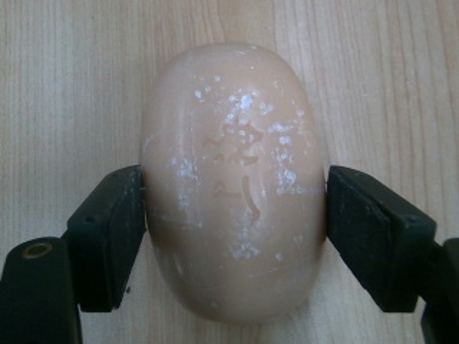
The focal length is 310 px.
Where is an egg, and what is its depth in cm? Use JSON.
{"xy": [233, 159], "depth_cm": 7.8}
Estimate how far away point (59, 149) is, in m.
0.12
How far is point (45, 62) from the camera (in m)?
0.12
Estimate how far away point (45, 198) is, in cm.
11.5
